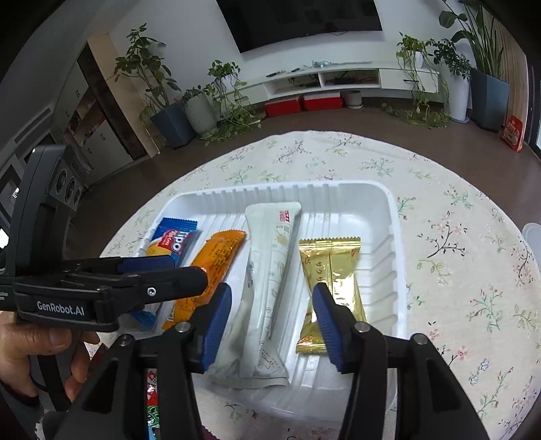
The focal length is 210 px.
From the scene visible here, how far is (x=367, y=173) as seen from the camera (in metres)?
0.228

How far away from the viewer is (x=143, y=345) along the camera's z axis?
6.3 centimetres

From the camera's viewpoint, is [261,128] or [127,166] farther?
[127,166]

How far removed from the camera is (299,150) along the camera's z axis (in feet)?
0.977

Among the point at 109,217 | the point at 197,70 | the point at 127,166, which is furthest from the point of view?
the point at 127,166

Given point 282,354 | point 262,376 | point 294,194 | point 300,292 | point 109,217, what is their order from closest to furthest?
1. point 262,376
2. point 282,354
3. point 300,292
4. point 294,194
5. point 109,217

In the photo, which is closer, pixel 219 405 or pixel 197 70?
pixel 219 405

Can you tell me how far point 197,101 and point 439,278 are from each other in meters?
2.193

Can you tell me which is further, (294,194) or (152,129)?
(152,129)

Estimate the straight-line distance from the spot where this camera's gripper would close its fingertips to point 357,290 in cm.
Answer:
5.8

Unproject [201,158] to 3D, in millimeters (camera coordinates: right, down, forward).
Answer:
(-610, -670, 1660)

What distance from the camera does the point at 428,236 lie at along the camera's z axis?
0.498 feet

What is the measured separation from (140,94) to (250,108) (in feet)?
5.725

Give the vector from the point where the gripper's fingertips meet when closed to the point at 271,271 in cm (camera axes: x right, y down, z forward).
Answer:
(-0.1, -1.2, 1.0)

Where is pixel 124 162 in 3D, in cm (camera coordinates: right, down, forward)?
(-240.8, -119.4, 262.6)

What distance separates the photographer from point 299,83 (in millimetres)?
1550

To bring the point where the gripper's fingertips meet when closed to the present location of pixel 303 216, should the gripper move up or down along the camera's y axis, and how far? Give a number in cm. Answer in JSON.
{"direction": "up", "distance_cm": 5.6}

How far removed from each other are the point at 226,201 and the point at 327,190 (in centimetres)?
12.0

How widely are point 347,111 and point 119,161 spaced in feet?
11.166

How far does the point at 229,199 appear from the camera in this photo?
0.794 feet

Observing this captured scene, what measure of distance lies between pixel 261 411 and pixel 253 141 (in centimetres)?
167.0

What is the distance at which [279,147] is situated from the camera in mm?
316

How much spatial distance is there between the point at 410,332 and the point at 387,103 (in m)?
2.015

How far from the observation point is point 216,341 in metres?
0.078

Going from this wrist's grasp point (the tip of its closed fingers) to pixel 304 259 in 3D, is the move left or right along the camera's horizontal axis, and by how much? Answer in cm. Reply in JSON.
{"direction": "right", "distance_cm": 2.5}

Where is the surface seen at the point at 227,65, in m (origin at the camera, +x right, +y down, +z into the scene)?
(-0.400, -1.543, 1.386)

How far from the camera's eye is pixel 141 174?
6.928 ft
